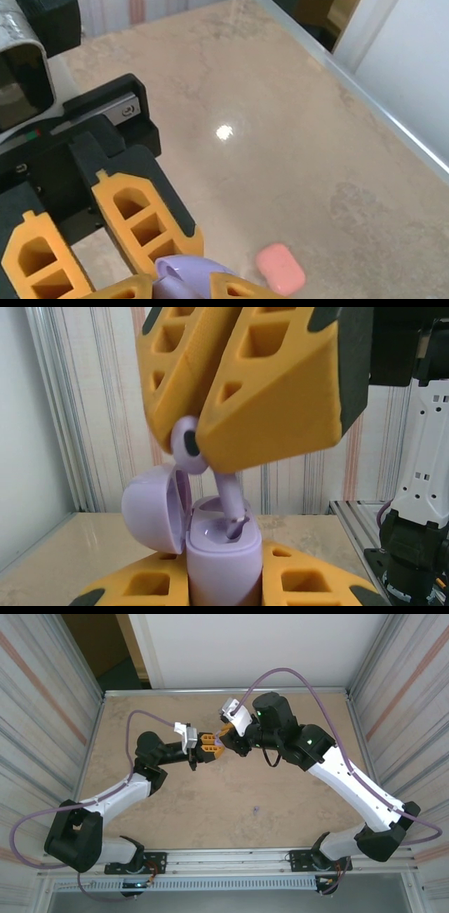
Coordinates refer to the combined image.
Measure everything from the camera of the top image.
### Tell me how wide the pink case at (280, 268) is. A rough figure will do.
4 centimetres

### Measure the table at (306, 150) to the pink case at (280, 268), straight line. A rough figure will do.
20 centimetres

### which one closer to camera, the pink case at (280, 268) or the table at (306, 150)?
The pink case

